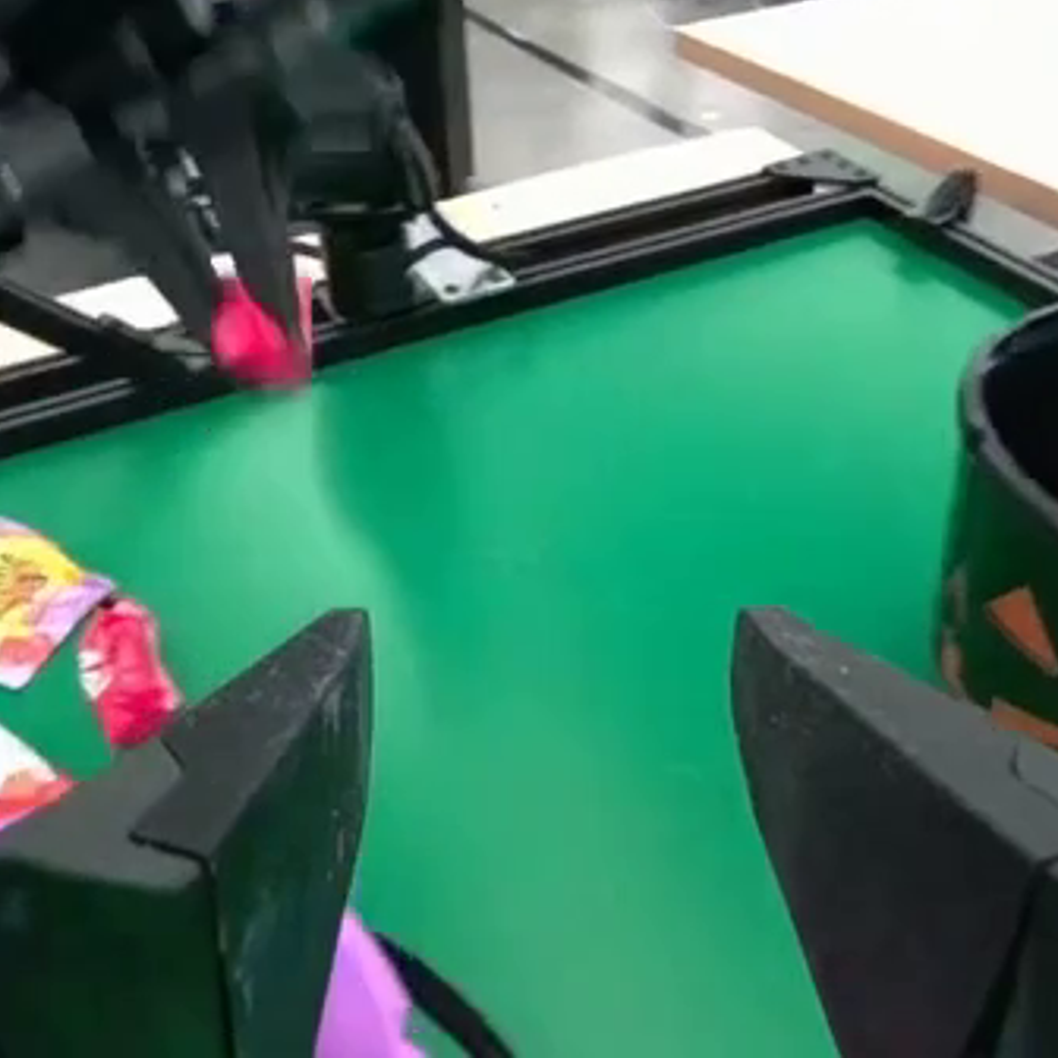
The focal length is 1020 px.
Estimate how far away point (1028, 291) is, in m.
0.621
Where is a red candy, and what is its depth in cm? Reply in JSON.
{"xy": [130, 691], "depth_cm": 42.1}
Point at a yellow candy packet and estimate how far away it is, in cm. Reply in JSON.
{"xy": [11, 606], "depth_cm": 48.1}
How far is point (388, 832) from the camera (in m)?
0.376
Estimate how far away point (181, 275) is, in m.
0.289
